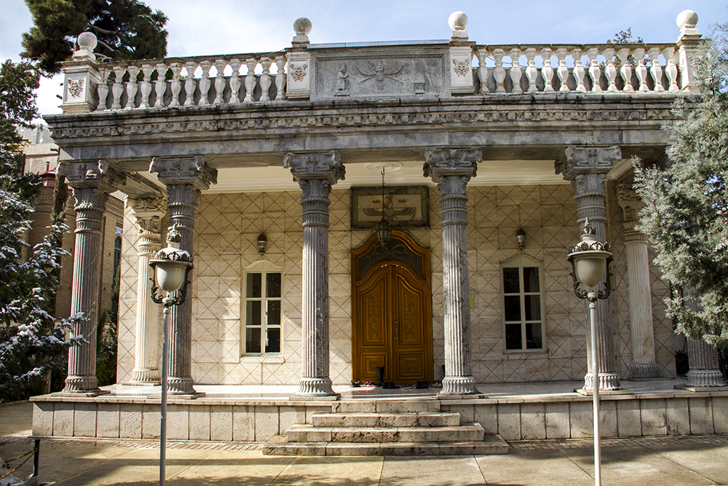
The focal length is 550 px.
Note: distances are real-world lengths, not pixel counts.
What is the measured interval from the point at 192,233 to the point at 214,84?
2410 mm

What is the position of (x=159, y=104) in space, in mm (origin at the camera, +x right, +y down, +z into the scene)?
(-3266, -2205, 8734)

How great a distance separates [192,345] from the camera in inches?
444

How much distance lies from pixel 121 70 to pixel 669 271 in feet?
28.2

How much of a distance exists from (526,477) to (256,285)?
22.7ft

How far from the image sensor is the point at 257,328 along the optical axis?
11.2m

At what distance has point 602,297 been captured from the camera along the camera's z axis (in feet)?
18.6

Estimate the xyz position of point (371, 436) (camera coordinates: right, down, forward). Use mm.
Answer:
(101, 2554, 7254)

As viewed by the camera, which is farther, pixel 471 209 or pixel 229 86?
pixel 471 209

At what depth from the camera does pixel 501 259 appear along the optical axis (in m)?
11.0

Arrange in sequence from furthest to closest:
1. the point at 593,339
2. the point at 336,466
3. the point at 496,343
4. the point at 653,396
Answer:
1. the point at 496,343
2. the point at 653,396
3. the point at 336,466
4. the point at 593,339

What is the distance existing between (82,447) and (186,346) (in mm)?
1914

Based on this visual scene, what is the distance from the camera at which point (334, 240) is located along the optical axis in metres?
11.2

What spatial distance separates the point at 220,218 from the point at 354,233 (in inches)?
113

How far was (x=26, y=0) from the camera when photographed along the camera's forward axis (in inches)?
566

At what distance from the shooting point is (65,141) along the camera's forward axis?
873cm

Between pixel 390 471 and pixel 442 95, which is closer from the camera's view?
pixel 390 471

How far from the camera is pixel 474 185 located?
11219mm

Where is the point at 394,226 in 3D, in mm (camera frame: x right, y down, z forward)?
(629, -326, 11148)

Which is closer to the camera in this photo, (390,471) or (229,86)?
(390,471)

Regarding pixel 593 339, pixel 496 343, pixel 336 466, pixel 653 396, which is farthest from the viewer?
pixel 496 343

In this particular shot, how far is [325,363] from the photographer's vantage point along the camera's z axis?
8.11m

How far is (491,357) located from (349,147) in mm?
5150
